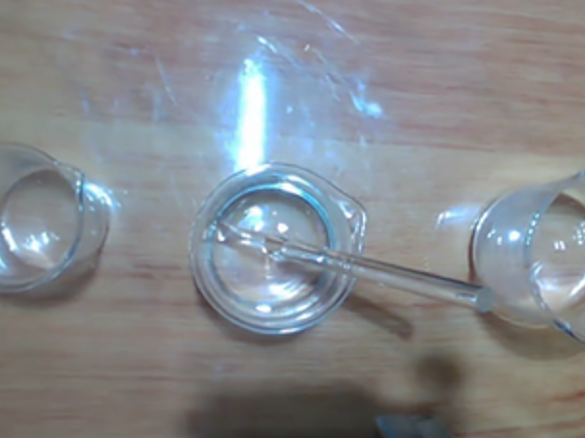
Q: Give me the range from the camera to the rod seen at (373, 273). Use cm.
A: 51.1 centimetres
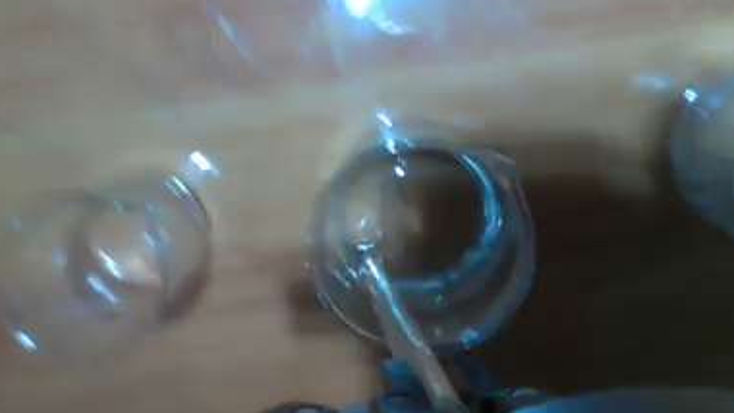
Q: Give me the range from the camera to the spot at pixel (143, 195). Use cm.
A: 42.0 centimetres
